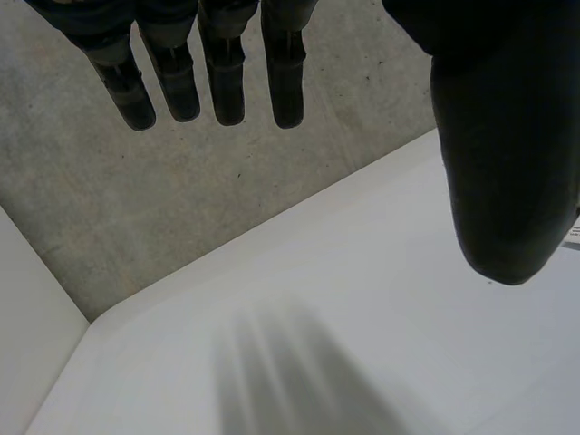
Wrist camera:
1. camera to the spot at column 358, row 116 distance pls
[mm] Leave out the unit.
696
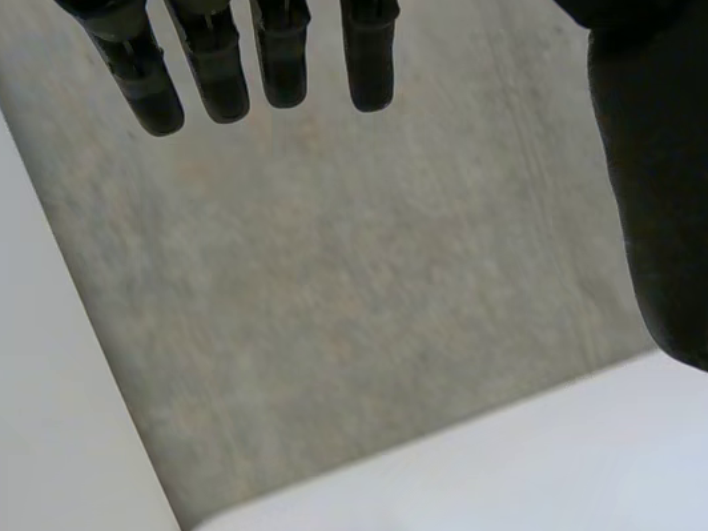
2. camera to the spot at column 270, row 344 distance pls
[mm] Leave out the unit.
649
